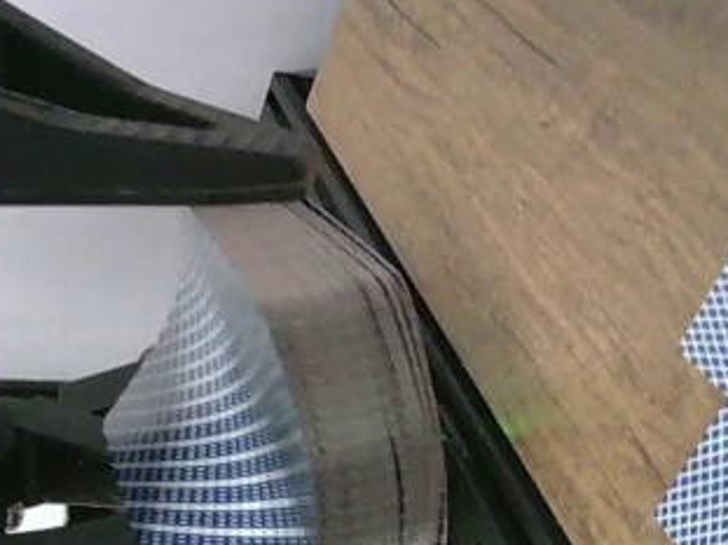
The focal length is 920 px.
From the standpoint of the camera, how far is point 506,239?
1.195 ft

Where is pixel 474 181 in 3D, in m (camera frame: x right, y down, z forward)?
(0.045, -0.038, 0.387)

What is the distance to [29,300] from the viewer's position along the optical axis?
0.643 meters

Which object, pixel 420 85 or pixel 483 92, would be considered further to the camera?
pixel 420 85

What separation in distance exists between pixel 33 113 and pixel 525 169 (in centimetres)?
26.5

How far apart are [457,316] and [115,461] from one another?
0.847 feet

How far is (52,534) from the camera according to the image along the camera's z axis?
146mm

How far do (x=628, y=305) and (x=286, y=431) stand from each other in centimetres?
22.9

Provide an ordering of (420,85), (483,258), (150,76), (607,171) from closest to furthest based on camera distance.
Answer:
(607,171) → (483,258) → (420,85) → (150,76)

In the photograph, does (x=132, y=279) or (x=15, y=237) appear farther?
(x=132, y=279)

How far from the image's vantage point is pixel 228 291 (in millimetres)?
103

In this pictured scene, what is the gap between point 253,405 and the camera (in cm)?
10.2

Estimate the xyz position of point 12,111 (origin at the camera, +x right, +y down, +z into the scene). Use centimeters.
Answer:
(-4.4, -2.0, 11.3)

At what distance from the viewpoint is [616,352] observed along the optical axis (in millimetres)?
307

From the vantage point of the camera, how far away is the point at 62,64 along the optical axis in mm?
144

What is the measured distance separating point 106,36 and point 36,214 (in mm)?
135

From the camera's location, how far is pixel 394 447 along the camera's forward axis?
97mm

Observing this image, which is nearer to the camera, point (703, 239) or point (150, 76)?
point (703, 239)

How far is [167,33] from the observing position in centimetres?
55.4

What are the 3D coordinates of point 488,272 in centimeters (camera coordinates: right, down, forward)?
(5.0, 0.0, 37.4)

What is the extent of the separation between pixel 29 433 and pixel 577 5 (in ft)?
0.827

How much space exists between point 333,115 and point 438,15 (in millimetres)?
106

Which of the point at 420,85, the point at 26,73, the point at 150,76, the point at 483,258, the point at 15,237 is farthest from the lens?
the point at 15,237
